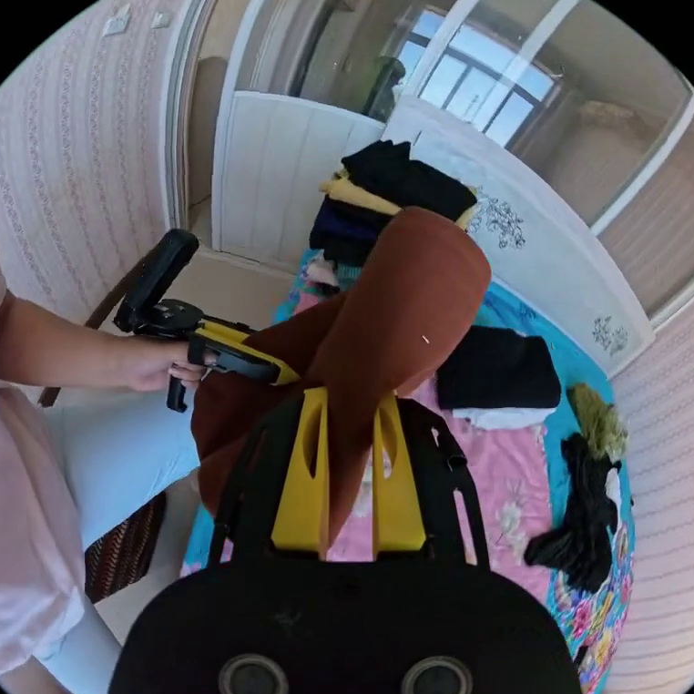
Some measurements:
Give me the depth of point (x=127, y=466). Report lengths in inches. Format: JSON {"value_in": 13.4}
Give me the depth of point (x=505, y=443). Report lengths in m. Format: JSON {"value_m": 0.688}
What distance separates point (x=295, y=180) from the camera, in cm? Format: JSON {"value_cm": 121.4}
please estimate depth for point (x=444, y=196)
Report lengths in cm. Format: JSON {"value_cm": 56.0}
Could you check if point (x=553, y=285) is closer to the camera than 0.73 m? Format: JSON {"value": false}
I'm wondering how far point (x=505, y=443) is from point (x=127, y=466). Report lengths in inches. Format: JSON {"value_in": 39.5}
